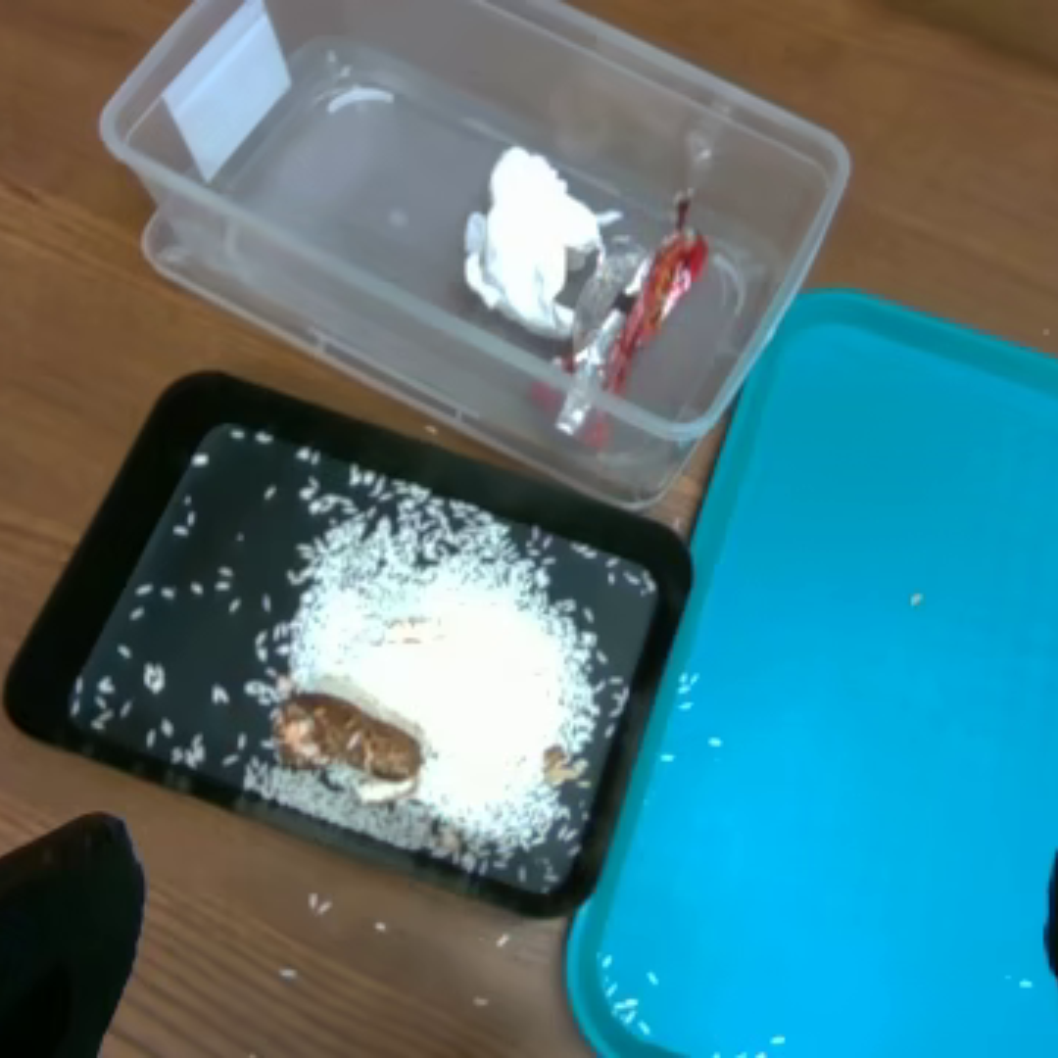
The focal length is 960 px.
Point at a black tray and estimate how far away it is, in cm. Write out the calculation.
Location: (216, 412)
Opposite edges: (82, 538), (639, 735)
Size in pixels = √((639 - 82)² + (735 - 538)²) = 591 px
Real size ≈ 28.0 cm
Depth = focal length · real size / size in pixels = 960 · 28.0 / 591 = 45.5 cm
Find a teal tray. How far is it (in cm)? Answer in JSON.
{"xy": [971, 665], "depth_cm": 48.2}
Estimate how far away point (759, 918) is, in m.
0.432
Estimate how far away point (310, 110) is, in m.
0.540
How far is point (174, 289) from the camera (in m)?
0.507
